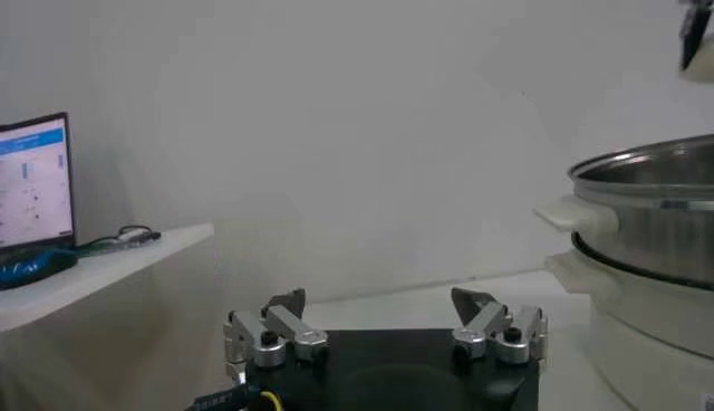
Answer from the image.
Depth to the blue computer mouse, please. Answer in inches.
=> 16.8 inches
